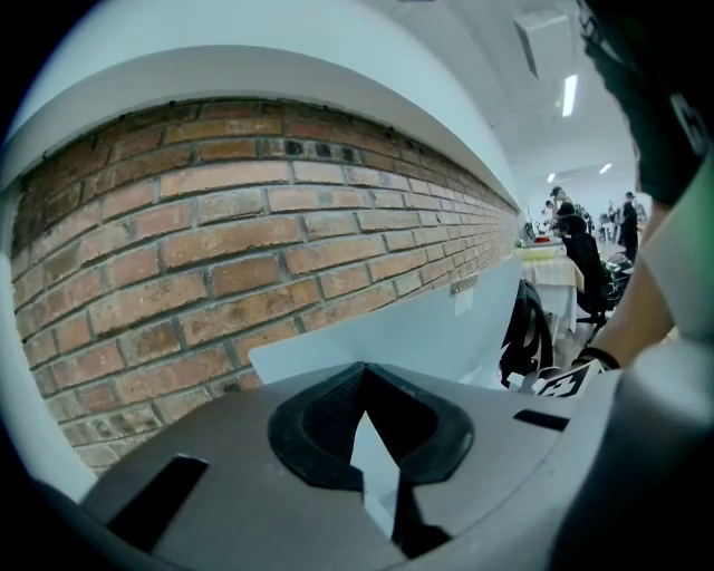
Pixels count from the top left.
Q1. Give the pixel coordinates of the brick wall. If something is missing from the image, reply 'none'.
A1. (x=223, y=234)

